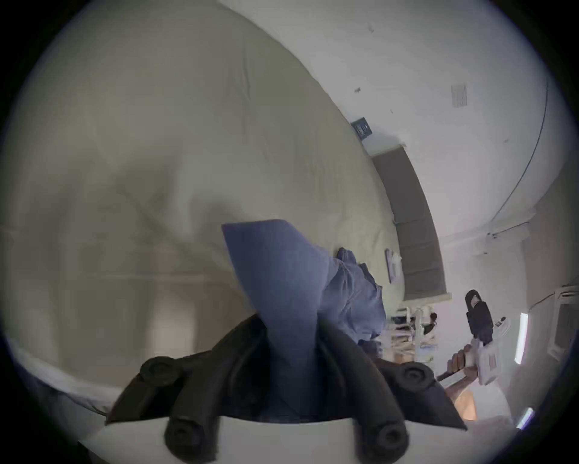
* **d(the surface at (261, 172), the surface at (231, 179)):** 5.0 centimetres.
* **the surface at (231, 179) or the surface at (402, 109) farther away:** The surface at (402, 109).
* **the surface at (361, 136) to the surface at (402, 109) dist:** 41.0 centimetres.
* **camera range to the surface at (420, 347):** 68.6 centimetres.
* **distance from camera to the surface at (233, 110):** 18.3 centimetres.
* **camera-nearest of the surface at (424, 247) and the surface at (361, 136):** The surface at (424, 247).
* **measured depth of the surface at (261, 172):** 20.5 centimetres.
